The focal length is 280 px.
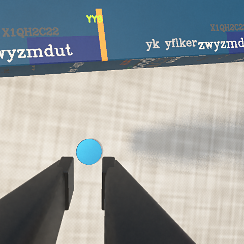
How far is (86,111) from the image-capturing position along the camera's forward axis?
0.24m

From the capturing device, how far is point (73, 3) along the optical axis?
0.20 metres

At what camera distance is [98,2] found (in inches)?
8.11

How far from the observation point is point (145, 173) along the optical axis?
25.3cm

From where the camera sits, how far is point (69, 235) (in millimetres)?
229

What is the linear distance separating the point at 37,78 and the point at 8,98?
27mm

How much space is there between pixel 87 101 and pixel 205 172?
0.13m

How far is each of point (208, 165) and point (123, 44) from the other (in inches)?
5.61

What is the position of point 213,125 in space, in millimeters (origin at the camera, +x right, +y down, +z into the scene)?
(88, 3, 278)

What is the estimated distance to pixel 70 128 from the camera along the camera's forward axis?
0.764 ft

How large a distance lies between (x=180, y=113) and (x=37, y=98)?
12.9 cm

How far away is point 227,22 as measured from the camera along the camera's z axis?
24.2cm

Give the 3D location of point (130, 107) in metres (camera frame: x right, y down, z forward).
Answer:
(0.008, -0.013, 0.251)

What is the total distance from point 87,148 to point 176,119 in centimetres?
8.8

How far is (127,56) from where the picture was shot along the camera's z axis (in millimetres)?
211

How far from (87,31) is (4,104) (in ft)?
0.28

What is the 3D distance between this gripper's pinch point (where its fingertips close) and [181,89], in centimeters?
14.3

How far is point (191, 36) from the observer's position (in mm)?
230

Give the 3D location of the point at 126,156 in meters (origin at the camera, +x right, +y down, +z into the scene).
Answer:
(0.004, 0.030, 0.248)
